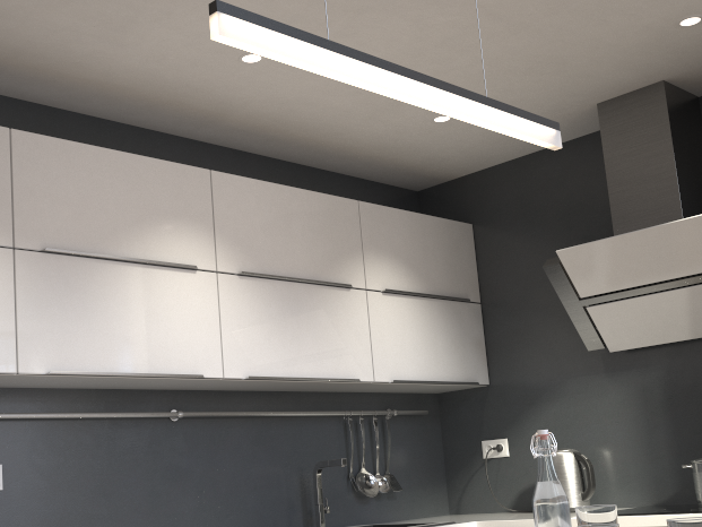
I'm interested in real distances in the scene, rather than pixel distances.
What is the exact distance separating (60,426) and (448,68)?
6.21ft

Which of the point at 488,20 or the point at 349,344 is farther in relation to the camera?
the point at 349,344

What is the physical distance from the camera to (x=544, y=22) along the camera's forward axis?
3417mm

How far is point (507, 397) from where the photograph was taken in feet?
15.6

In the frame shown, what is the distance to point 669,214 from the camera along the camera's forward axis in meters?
3.96

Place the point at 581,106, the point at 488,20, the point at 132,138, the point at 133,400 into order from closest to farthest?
the point at 488,20 < the point at 133,400 < the point at 132,138 < the point at 581,106

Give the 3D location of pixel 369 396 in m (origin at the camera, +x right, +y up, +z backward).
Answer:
(0.08, -0.62, -4.65)

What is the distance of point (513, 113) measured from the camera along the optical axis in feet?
7.15

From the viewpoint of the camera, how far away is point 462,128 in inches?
172

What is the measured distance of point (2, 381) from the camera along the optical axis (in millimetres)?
3162

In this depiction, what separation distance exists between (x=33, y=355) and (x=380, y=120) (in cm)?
179

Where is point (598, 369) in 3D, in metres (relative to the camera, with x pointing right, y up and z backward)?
(1.08, -0.47, -4.44)

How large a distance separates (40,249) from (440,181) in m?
2.44

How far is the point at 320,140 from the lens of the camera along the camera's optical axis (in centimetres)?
435

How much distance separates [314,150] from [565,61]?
1.21 m

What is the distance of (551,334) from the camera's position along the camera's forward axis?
4.61m

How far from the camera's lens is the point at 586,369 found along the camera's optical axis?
176 inches

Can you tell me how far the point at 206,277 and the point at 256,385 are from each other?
1.70 ft

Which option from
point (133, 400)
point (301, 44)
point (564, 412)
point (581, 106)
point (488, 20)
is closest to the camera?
point (301, 44)

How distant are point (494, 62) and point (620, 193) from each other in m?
0.82

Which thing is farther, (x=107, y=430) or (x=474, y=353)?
(x=474, y=353)

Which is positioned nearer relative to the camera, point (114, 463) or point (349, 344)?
point (114, 463)

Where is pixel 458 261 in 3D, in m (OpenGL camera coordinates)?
(0.51, 0.01, -4.83)
